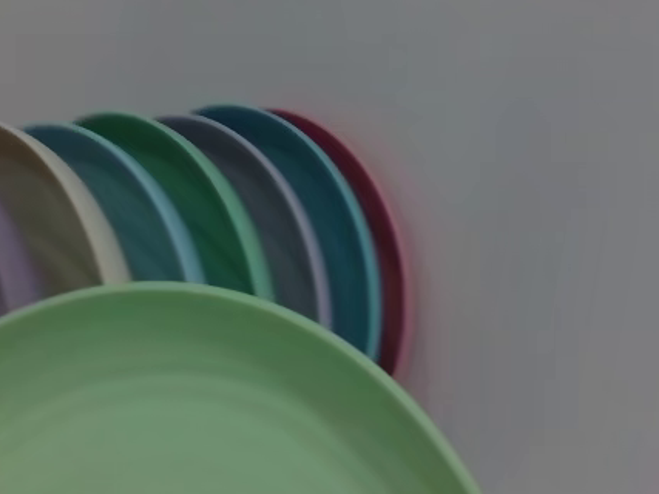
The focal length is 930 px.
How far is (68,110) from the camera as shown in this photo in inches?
23.13

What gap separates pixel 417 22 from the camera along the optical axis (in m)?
0.438

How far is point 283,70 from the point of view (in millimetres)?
490

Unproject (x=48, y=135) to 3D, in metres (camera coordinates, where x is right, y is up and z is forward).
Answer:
(-0.113, 0.045, 0.372)

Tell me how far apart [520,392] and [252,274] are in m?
0.151

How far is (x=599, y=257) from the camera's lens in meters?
0.410

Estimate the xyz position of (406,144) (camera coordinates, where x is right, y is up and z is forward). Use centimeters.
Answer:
(3.8, 5.0, 45.5)

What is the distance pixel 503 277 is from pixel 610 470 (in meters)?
0.096

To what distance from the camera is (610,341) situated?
41.5 centimetres

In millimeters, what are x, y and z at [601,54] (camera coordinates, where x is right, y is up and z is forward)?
(113, 80, 393)

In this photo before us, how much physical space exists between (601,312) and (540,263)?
33 mm

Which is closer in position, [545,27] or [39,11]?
[545,27]

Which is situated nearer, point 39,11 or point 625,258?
point 625,258

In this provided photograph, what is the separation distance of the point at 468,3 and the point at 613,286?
0.140m

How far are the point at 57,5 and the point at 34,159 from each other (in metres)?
0.281

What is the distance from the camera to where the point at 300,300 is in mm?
409

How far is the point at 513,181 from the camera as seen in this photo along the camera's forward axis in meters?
0.426

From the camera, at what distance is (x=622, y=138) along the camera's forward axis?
15.56 inches

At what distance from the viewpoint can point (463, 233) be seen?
0.446 metres

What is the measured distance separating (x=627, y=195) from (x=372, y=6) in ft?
0.491
